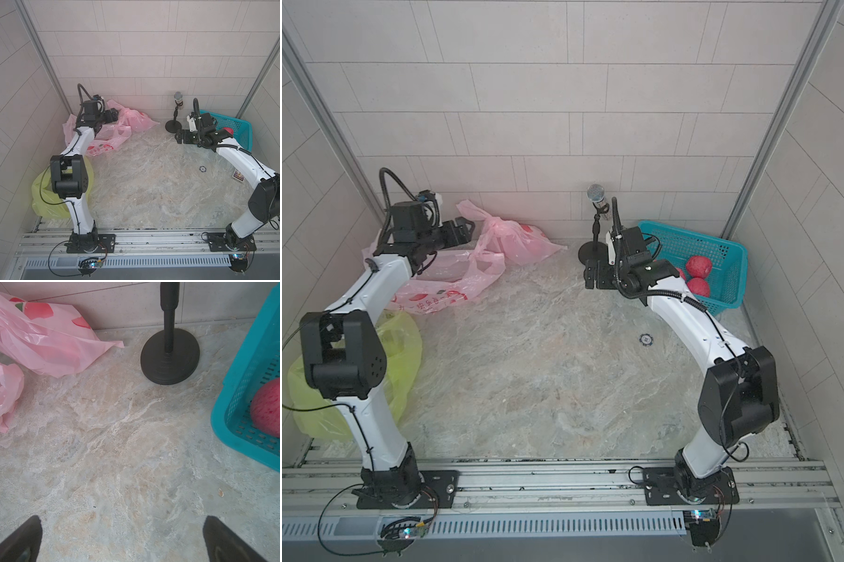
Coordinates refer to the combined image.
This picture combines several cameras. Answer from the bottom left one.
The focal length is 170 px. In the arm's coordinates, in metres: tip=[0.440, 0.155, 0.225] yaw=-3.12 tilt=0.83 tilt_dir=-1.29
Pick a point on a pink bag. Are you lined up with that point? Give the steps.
Pink bag: at (36, 336)
Where the gripper would land if lowered straight down: (156, 499)
Gap right in the image ≈ -0.187 m
Gap up in the image ≈ 0.254 m
Image right, in the arm's axes = (cos(yaw), sin(yaw)) = (cos(-3.12), sin(-3.12)) = (-1.000, -0.022)
Image up, in the arm's axes = (-sin(yaw), cos(yaw)) = (0.022, -1.000)
Move = gap right · image right + gap up · image up = -0.187 · (-1.000, -0.022) + 0.254 · (0.022, -1.000) = (0.193, -0.250) m
New position = tip + move = (0.440, 0.155) + (0.193, -0.250) = (0.633, -0.095) m
Length of the move = √(0.193² + (-0.250)²) = 0.316 m
Lined up (within 0.02 m)? 0.316 ≥ 0.02, so no
